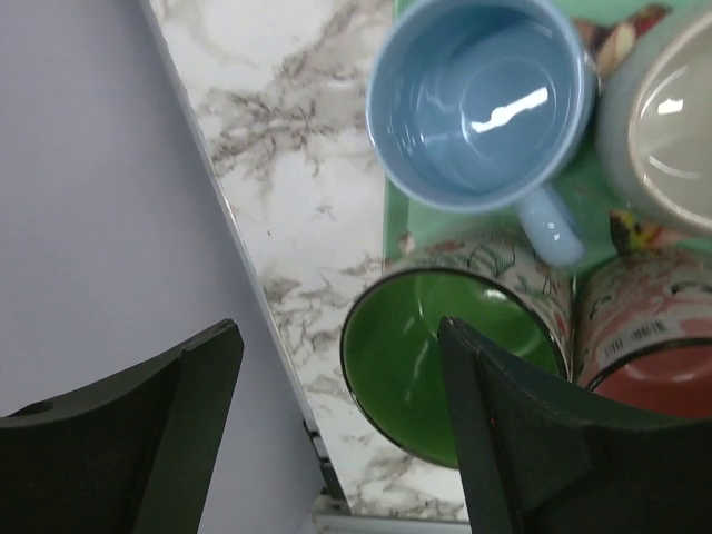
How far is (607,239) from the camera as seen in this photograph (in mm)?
245

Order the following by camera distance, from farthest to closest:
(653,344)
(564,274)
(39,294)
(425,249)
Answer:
1. (39,294)
2. (564,274)
3. (425,249)
4. (653,344)

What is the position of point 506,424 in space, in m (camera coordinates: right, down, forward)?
(0.028, 0.029, 0.082)

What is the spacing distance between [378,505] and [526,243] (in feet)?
0.946

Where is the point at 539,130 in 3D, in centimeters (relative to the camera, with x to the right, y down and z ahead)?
(10.0, -8.0, 24.3)

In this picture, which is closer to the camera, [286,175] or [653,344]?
[653,344]

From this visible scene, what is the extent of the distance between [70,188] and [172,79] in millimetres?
128

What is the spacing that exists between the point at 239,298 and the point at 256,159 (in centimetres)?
13.4

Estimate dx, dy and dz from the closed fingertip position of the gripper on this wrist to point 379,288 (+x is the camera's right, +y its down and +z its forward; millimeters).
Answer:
(16, -12, 45)

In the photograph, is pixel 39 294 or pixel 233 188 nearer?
pixel 39 294

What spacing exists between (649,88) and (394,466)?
32.4cm

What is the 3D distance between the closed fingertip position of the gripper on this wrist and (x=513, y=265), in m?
0.088

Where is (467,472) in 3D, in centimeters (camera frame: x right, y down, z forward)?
(2.8, 5.1, 11.2)

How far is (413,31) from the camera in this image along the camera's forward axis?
190 mm

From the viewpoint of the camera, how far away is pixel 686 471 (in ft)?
0.137

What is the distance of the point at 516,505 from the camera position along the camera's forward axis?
0.254ft

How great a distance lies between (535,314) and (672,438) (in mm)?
129

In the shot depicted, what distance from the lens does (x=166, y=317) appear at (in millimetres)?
337

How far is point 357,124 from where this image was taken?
0.961 ft

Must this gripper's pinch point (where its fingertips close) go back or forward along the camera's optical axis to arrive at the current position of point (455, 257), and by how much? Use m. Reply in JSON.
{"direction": "forward", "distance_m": 0.037}

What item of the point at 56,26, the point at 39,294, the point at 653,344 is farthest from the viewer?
the point at 56,26

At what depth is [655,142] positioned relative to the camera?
0.217 metres

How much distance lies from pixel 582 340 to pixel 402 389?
92 millimetres

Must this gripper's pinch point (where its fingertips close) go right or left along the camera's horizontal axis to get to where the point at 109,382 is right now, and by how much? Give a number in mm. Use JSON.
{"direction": "left", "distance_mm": 45}

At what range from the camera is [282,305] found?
0.367m

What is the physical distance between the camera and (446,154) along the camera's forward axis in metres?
0.262

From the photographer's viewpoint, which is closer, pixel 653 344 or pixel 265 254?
pixel 653 344
